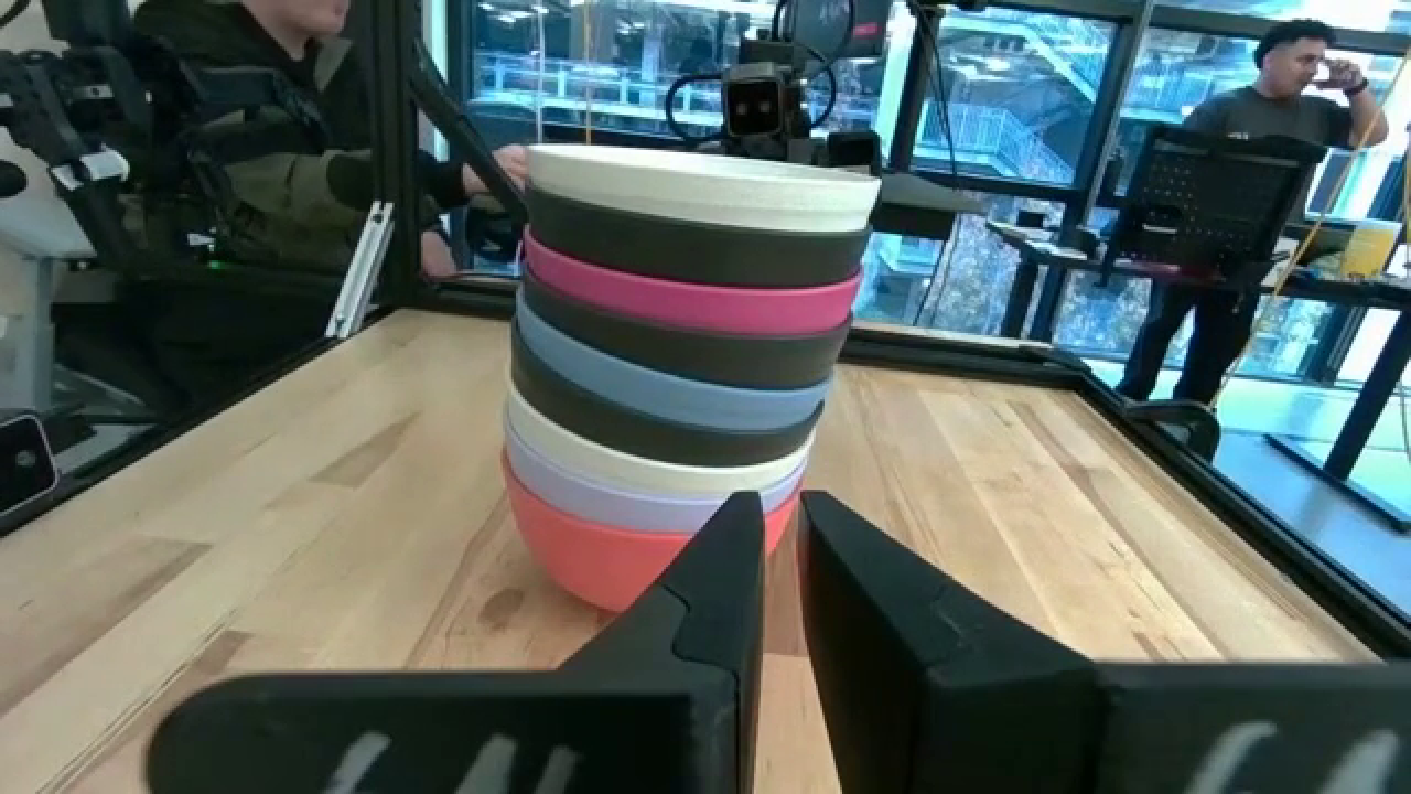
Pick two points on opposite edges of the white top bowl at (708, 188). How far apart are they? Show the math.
Real span ≈ 13.1 cm
Edge pixels: (530, 168), (872, 206)
Span in pixels = sqrt((872 - 530)^2 + (206 - 168)^2) = 344 px
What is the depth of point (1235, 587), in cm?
44.9
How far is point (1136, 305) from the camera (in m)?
3.576
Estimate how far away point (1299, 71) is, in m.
2.191
